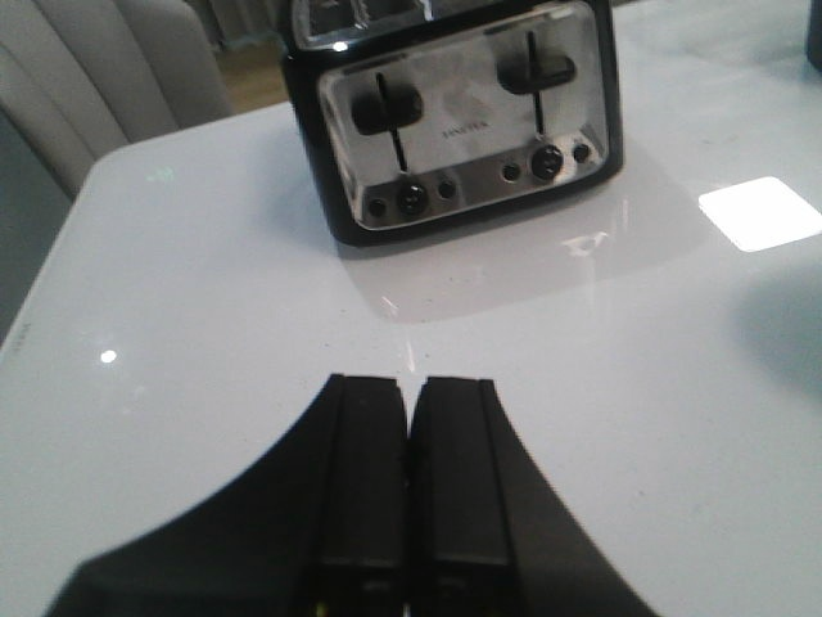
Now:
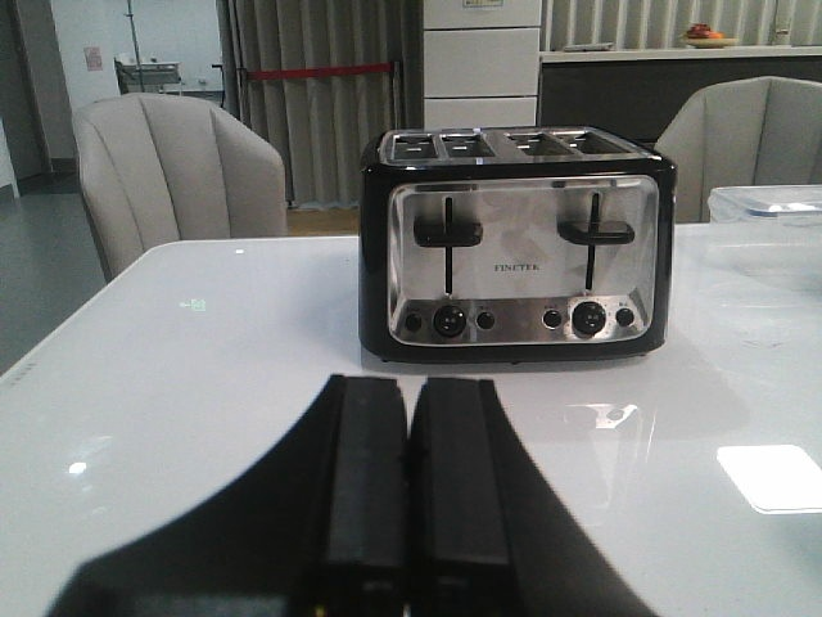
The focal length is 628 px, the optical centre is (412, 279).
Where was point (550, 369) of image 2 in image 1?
[517, 218]
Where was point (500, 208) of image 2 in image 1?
[434, 72]
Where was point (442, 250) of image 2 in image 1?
[385, 132]
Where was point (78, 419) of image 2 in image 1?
[88, 374]
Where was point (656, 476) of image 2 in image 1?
[626, 310]
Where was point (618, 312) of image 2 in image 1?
[574, 150]
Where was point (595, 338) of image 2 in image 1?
[556, 182]
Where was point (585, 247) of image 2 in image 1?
[529, 94]
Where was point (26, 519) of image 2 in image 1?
[75, 483]
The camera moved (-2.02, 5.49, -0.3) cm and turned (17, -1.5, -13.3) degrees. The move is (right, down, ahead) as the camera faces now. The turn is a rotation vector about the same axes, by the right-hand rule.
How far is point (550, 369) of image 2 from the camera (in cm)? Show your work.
Same point in image 1: (517, 218)
Lens distortion: small
Corrected for the turn = (517, 218) rotated by (-17, 1.5, 13.3) degrees = (526, 434)
Parallax in y = 434 - 369 = 65 px
Pixels from centre = 434 - 279 = 155 px
Depth = (focal length * move down - pixels from centre * move ahead) / parallax = (628 * 5.49 - 155 * (-0.3)) / 65 = (3447.72 - (-46.5)) / 65 = 3494.22 / 65 = 53.8 cm
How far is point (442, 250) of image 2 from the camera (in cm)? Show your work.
Same point in image 1: (385, 132)
Lens distortion: small
Corrected for the turn = (385, 132) rotated by (-17, 1.5, 13.3) degrees = (414, 319)
Parallax in y = 319 - 250 = 69 px
Pixels from centre = 319 - 279 = 40 px
Depth = (focal length * move down - pixels from centre * move ahead) / parallax = (628 * 5.49 - 40 * (-0.3)) / 69 = (3447.72 - (-12)) / 69 = 3459.72 / 69 = 50.1 cm
